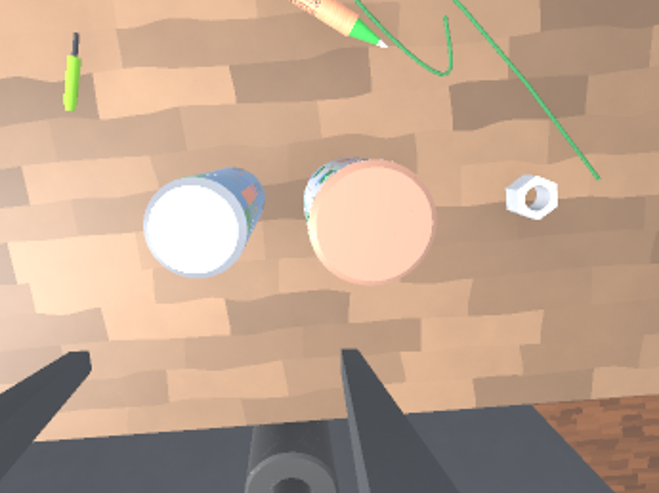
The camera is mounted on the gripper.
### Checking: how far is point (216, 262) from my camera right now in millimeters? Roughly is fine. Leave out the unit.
184

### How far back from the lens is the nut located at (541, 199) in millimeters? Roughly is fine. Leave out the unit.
328

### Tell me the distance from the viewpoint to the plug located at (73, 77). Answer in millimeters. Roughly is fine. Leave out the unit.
262

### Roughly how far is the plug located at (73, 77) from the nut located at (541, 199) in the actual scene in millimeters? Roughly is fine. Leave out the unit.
393

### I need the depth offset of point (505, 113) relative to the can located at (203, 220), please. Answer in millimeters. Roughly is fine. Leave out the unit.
136

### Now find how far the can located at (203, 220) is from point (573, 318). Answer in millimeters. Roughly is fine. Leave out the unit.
350

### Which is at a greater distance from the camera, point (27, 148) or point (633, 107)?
point (633, 107)

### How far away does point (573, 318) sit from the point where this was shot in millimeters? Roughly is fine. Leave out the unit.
368

